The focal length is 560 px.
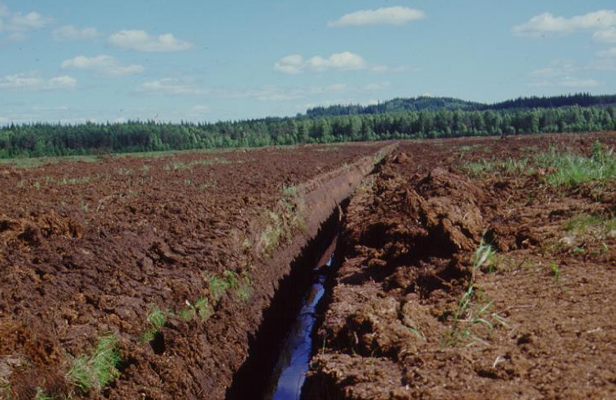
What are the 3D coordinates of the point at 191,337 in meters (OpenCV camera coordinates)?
(-1.28, 1.51, 6.15)

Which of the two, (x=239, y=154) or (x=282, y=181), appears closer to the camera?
(x=282, y=181)

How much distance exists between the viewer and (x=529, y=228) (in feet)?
23.8

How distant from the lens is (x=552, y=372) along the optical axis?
11.9 ft

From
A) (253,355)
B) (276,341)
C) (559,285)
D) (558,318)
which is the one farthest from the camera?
(276,341)

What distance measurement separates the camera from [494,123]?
77.5m

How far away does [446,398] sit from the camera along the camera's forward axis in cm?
347

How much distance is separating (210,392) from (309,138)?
74.3 metres

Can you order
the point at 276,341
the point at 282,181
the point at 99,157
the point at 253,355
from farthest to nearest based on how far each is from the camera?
the point at 99,157
the point at 282,181
the point at 276,341
the point at 253,355

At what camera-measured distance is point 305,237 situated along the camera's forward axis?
42.7ft

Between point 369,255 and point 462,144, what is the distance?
34399 millimetres

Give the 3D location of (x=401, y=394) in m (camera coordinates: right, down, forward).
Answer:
(0.60, 1.25, 3.61)

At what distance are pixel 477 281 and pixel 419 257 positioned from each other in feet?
4.01

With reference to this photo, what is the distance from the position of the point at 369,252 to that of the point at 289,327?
2547 millimetres

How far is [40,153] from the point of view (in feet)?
190

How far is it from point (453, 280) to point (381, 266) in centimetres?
152

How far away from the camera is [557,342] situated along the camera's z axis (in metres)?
4.13

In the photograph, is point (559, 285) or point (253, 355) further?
point (253, 355)

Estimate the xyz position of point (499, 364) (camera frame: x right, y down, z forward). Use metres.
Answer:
(1.33, 1.14, 3.90)

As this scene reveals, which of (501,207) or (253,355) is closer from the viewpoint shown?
(253,355)

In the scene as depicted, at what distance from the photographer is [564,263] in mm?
6077

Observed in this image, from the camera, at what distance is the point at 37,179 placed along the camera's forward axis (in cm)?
1839

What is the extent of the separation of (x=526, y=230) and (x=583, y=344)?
3.31m
